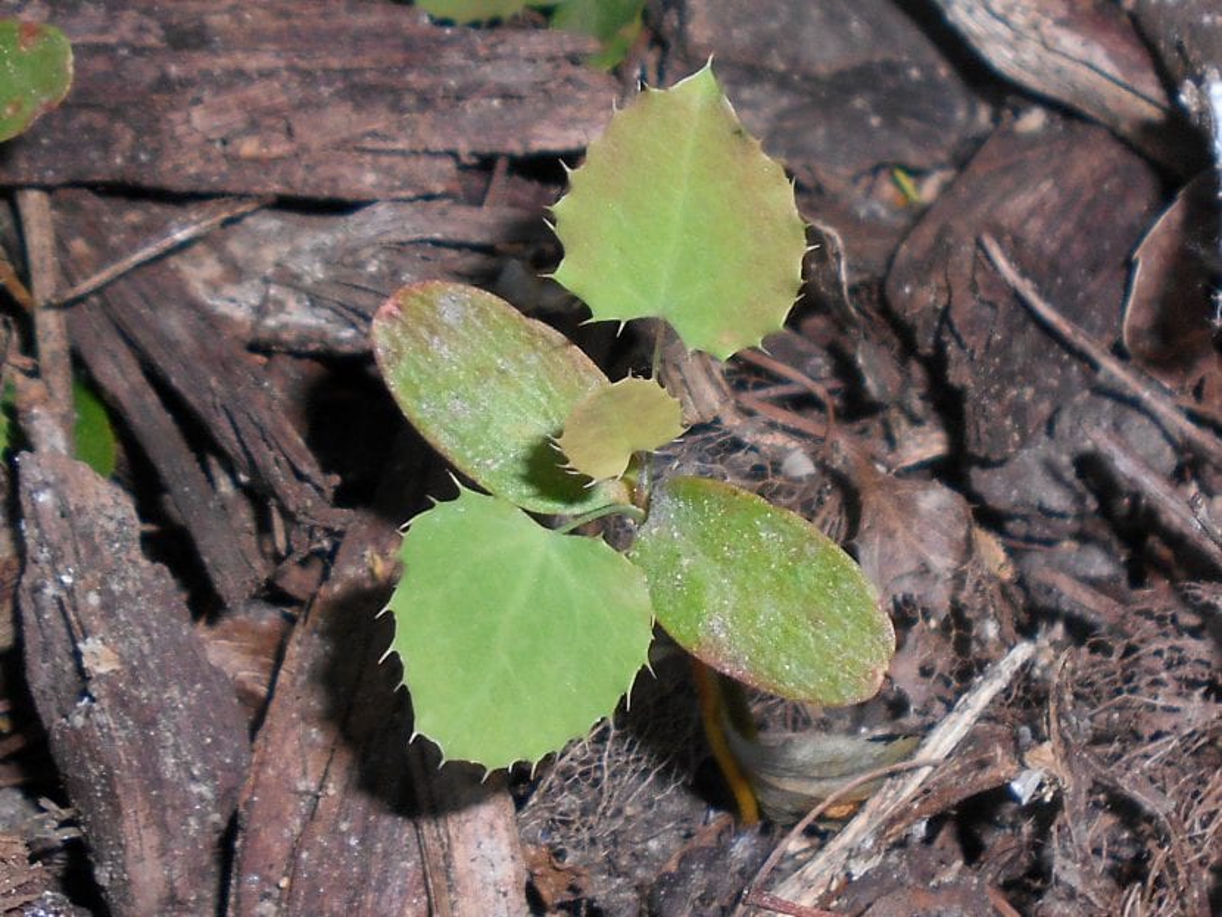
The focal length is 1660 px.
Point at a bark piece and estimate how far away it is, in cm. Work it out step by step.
Pixel: (340, 267)
Opposite edges: (196, 296), (544, 225)
Size in pixels = sqrt((544 - 196)^2 + (296 - 225)^2) = 355 px
Physical size: about 2.5 cm
Depth = focal length * physical size / size in pixels = 1660 * 2.5 / 355 = 11.7 cm
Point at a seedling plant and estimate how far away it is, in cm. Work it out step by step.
Pixel: (585, 461)
Opposite edges: (555, 749), (679, 84)
Size in pixels = sqrt((679 - 555)^2 + (749 - 84)^2) = 676 px
Physical size: about 3.9 cm
Depth = focal length * physical size / size in pixels = 1660 * 3.9 / 676 = 9.6 cm
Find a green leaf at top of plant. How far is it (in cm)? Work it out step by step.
Pixel: (683, 222)
Opposite edges: (624, 108), (748, 346)
Size in pixels = sqrt((748 - 624)^2 + (346 - 108)^2) = 268 px
Physical size: about 1.5 cm
Depth = focal length * physical size / size in pixels = 1660 * 1.5 / 268 = 9.3 cm
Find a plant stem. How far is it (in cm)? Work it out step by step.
Pixel: (720, 744)
Opposite edges: (695, 660), (750, 823)
Size in pixels = sqrt((750 - 695)^2 + (823 - 660)^2) = 172 px
Physical size: about 1.1 cm
Depth = focal length * physical size / size in pixels = 1660 * 1.1 / 172 = 10.6 cm
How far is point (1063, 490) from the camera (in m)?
0.121
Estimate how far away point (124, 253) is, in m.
0.118
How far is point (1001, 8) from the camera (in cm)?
12.6
